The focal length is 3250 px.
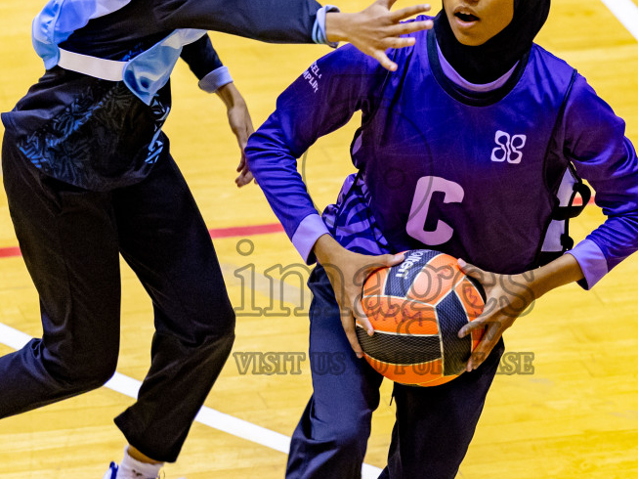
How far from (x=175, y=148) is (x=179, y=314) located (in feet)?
12.8

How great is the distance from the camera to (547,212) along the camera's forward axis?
7.45 meters

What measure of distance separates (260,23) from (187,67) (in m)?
6.87

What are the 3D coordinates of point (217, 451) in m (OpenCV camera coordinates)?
(-0.30, 0.62, 9.60)

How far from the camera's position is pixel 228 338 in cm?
825

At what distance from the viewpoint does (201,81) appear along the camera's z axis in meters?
8.26

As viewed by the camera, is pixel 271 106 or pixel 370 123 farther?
pixel 271 106

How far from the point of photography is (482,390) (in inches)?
301

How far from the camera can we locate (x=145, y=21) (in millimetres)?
7167

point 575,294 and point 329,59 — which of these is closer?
point 329,59

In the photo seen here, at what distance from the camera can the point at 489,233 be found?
740cm

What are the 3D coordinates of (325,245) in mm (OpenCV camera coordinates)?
(15, 14, 7283)

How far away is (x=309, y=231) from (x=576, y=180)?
2.14 ft

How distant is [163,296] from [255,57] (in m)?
4.94

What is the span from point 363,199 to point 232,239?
143 inches

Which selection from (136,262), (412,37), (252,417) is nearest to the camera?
(412,37)

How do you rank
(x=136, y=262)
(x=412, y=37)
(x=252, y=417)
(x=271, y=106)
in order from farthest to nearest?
(x=271, y=106), (x=252, y=417), (x=136, y=262), (x=412, y=37)

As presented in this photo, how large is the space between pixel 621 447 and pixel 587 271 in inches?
102

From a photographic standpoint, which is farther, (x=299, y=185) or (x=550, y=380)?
(x=550, y=380)

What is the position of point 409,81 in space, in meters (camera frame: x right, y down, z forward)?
(0.20, -0.35, 7.25)

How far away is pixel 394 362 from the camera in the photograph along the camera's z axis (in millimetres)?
7183

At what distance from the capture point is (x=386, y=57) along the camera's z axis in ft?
21.2

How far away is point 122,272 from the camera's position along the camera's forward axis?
11329 millimetres
